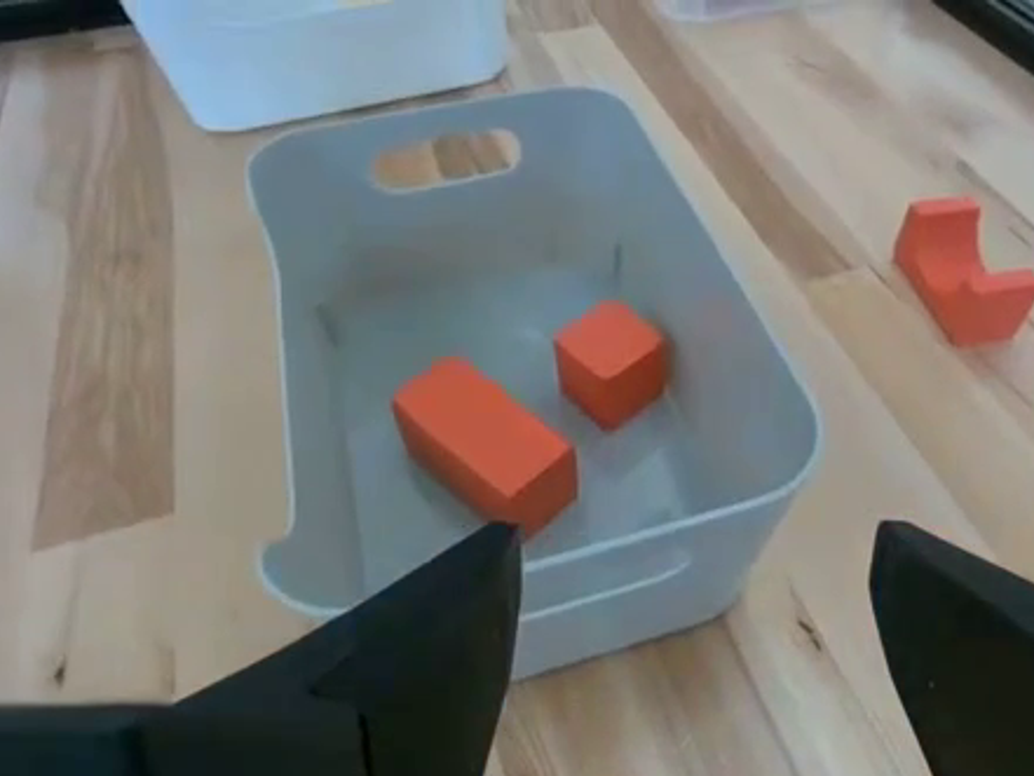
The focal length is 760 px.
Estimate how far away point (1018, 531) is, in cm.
26.3
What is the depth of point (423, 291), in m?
0.326
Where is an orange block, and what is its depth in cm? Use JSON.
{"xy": [474, 437], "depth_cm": 24.5}
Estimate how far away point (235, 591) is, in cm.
24.7
